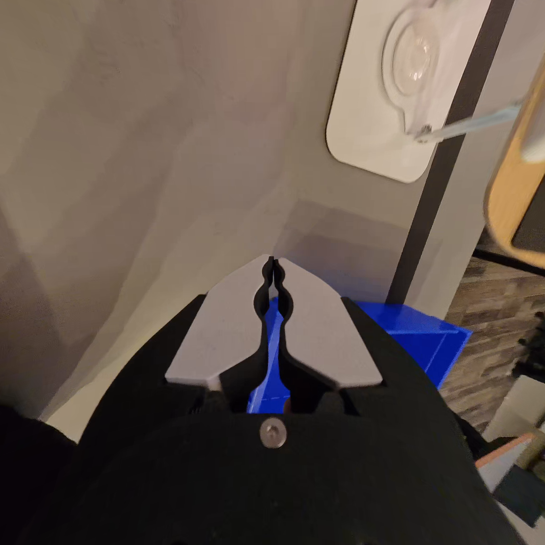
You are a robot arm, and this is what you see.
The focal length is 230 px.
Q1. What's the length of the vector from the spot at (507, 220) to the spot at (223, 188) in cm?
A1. Roughly 22.9 centimetres

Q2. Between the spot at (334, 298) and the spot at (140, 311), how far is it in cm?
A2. Roughly 23.2 centimetres

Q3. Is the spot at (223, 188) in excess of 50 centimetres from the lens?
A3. No

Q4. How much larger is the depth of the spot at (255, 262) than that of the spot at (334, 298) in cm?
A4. Roughly 2.4 centimetres

